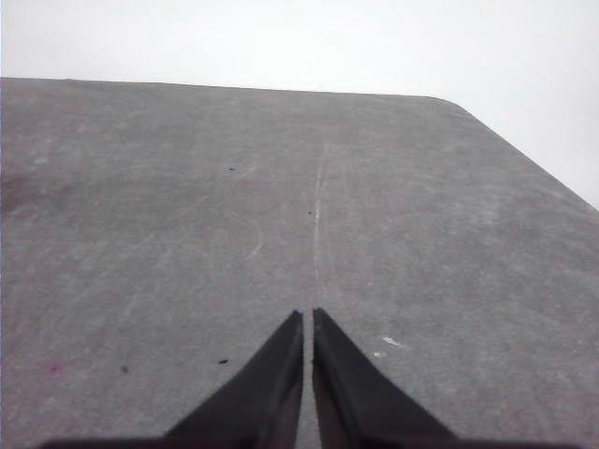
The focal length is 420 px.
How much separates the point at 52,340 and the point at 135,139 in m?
0.293

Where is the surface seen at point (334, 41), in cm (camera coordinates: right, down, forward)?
(4.1, -27.6, 64.5)

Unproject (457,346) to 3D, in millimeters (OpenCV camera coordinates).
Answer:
(95, 78, 269)

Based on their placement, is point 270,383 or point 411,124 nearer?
point 270,383

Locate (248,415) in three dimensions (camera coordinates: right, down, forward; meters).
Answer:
(-0.010, 0.033, 0.073)

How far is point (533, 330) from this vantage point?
11.31 inches

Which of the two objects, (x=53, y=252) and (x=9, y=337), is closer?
(x=9, y=337)

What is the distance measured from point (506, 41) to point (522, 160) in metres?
0.238

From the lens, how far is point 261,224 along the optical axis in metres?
0.363

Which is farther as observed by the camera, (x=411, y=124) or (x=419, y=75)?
(x=419, y=75)

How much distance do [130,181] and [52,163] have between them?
8.6 cm

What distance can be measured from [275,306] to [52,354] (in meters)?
0.130

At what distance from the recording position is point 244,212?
376 millimetres

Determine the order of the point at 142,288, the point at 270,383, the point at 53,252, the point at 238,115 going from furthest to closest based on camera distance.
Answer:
the point at 238,115 > the point at 53,252 > the point at 142,288 > the point at 270,383

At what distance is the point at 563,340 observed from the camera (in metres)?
0.282

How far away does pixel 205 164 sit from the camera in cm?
44.9

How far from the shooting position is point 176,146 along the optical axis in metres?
0.478

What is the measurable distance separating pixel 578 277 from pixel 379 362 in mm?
199

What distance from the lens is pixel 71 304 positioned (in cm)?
26.9

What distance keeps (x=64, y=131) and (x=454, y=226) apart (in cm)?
43.5

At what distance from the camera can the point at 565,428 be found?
228 mm

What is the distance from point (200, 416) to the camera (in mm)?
73

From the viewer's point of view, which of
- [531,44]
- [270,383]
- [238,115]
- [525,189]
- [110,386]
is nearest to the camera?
[270,383]
